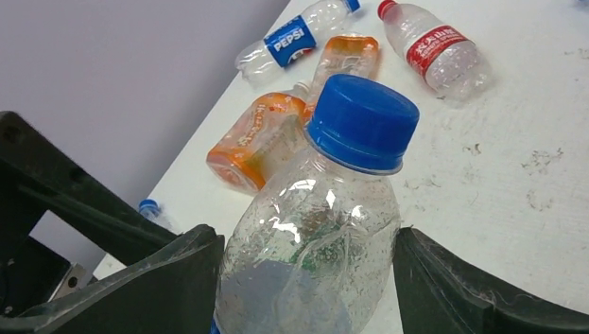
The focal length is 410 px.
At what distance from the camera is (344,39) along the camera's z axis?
62.5 cm

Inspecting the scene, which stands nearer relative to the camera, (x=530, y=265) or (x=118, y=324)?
(x=118, y=324)

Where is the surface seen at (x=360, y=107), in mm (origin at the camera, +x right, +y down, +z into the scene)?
(18, -16, 109)

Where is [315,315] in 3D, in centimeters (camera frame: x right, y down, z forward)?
(0.7, 4.6, 12.4)

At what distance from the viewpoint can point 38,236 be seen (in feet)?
2.19

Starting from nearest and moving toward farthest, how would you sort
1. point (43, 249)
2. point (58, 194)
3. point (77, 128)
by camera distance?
point (58, 194) < point (43, 249) < point (77, 128)

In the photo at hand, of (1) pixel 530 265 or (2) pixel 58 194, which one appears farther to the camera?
(1) pixel 530 265

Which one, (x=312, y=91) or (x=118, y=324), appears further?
(x=312, y=91)

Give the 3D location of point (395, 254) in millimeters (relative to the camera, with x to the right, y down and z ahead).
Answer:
(35, 30, 138)

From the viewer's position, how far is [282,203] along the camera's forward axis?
12.5 cm

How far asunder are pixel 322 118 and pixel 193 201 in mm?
568

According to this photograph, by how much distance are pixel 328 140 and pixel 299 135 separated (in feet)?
1.48

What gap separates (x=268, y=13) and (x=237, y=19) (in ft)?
0.28

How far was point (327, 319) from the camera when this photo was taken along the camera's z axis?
0.12 m

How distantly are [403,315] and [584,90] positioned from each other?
0.40 metres

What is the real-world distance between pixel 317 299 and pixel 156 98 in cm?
71.5

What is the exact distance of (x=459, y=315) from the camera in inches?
3.19

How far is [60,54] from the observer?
65.0 centimetres

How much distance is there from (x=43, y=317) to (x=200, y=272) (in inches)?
2.14

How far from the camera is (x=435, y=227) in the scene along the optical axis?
0.41m

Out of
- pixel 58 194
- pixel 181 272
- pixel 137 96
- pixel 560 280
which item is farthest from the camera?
pixel 137 96

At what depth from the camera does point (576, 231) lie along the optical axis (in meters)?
0.33

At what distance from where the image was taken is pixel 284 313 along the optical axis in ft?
0.41
